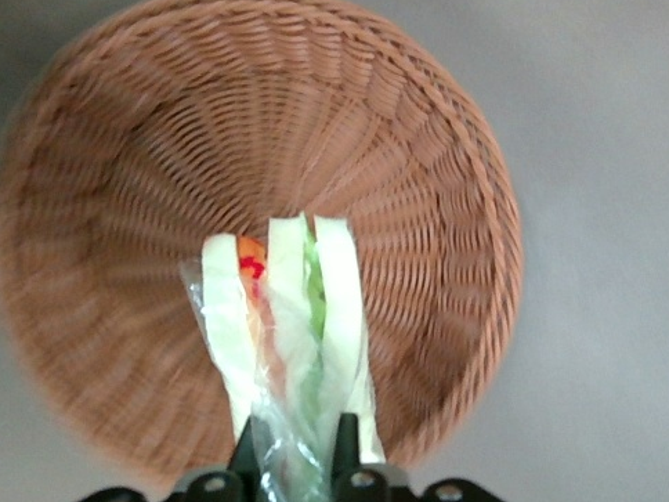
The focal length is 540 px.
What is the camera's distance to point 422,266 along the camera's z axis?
1.078ft

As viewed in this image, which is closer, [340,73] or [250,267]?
[250,267]

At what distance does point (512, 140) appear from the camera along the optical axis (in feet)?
1.07

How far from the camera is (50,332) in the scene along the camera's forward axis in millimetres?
328

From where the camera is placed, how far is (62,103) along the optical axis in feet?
0.97

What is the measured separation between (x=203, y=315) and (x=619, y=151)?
274 mm

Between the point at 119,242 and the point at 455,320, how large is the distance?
0.21 m

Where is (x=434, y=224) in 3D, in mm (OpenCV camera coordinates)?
(62, -16, 326)

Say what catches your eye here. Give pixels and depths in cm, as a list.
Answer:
- basket (112, 192): 33.7 cm
- sandwich (293, 329): 16.6 cm

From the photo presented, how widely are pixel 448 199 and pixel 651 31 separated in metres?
0.16

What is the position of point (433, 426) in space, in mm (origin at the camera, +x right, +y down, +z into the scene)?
(56, 99, 298)

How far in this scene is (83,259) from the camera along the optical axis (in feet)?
1.12

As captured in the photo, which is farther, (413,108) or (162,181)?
(162,181)

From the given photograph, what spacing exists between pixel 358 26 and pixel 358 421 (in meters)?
0.20

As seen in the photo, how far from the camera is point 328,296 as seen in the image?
17.6cm

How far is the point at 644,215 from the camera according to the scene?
327 millimetres

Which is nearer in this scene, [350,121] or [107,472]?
[350,121]

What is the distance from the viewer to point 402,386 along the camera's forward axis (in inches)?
12.98
